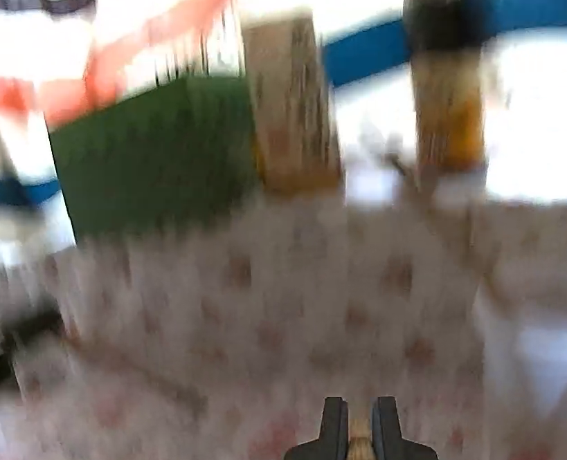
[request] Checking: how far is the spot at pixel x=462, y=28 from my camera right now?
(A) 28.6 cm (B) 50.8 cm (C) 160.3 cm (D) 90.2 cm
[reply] (A) 28.6 cm
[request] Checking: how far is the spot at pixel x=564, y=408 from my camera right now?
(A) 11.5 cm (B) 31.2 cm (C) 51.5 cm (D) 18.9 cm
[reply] (D) 18.9 cm
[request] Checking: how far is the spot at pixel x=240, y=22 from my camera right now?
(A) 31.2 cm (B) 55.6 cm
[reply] (A) 31.2 cm
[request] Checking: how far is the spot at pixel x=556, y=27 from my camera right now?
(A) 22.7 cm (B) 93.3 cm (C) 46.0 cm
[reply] (A) 22.7 cm
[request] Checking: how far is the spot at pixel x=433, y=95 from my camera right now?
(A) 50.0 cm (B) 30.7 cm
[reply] (B) 30.7 cm
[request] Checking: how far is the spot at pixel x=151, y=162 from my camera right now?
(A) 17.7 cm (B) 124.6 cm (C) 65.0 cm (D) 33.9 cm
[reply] (D) 33.9 cm
